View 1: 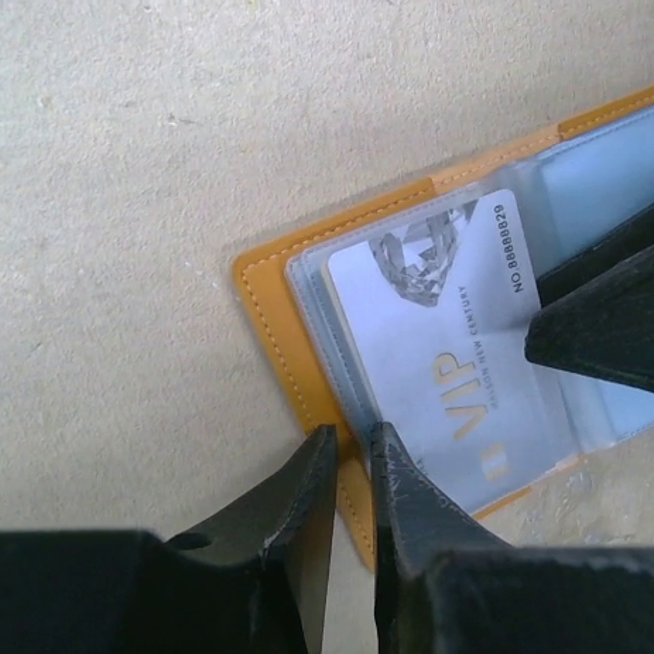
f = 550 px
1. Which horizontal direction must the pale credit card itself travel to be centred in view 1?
left
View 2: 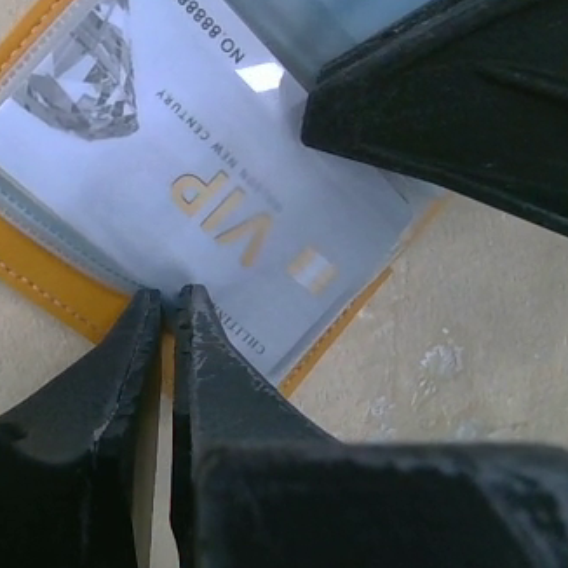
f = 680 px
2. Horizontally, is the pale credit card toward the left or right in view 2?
left
